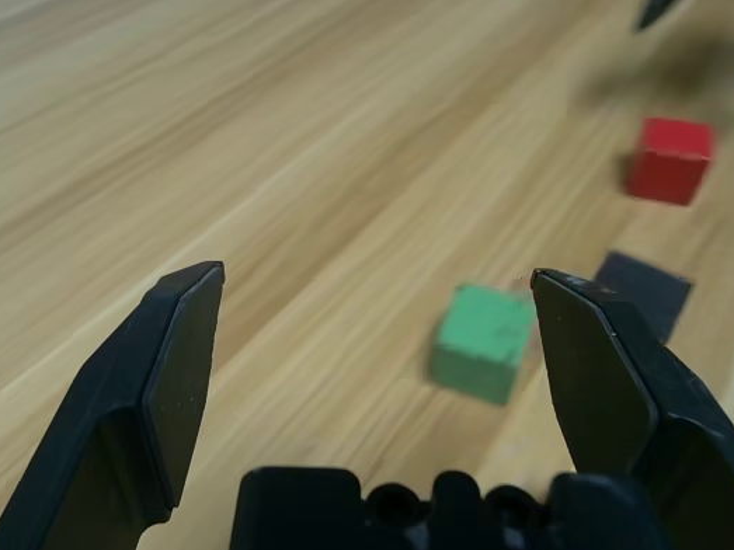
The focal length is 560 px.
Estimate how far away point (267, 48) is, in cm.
55.1
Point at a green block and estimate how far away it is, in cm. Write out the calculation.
Location: (483, 341)
Opposite edges: (462, 394), (497, 290)
Apparent span = sqrt((497 - 462)^2 + (394 - 290)^2) = 110 px
True span: about 5.3 cm
Depth = focal length * true span / apparent span = 560 * 5.3 / 110 = 27.0 cm
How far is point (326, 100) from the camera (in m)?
0.48
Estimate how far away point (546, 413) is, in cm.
26.8
